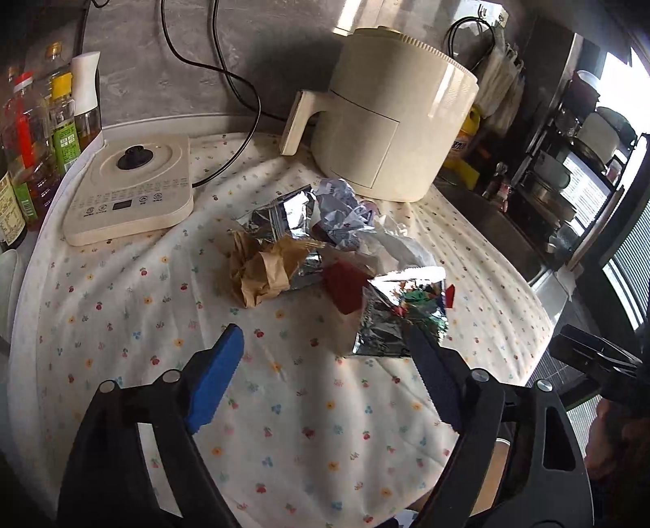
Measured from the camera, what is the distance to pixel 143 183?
234 millimetres

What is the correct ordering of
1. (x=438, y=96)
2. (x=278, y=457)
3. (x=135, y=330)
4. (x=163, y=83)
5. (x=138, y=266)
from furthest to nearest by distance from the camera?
(x=163, y=83) → (x=438, y=96) → (x=138, y=266) → (x=135, y=330) → (x=278, y=457)

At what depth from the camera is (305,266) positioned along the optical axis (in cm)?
22.1

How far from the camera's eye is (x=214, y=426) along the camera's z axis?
13.1 cm

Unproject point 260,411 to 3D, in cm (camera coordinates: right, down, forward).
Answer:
(-4.5, 10.7, 14.9)

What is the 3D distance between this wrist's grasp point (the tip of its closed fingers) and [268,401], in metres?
0.082

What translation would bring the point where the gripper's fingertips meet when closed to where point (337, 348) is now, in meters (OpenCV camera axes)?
(0.011, 0.038, 0.067)

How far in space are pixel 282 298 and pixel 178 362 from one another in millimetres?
107

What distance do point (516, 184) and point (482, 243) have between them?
0.461 metres

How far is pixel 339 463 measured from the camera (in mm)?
133

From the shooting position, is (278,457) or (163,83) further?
(163,83)

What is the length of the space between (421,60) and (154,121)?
43.8 cm

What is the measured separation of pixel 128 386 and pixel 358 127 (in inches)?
14.78

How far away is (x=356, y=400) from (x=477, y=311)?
20.8 centimetres

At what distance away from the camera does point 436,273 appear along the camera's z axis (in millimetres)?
191

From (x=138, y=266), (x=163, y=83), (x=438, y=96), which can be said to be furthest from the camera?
(x=163, y=83)

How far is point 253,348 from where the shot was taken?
0.595ft

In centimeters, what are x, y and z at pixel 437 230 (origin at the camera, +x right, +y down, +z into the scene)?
(18.8, -5.0, 38.6)

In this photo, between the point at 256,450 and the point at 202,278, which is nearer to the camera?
the point at 256,450

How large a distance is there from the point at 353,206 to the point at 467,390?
0.202 m

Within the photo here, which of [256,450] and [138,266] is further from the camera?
[138,266]

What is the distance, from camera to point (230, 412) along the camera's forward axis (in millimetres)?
142

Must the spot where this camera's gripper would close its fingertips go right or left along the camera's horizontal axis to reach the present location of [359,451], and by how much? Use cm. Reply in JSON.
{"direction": "right", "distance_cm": 2.6}

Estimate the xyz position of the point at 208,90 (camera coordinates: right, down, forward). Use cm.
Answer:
(-20.9, -30.3, 33.7)

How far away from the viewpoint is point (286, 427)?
0.146 m

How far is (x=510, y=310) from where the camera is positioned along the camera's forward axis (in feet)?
0.977

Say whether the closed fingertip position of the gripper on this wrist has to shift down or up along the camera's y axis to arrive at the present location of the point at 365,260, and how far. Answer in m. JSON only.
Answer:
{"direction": "up", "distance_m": 0.034}
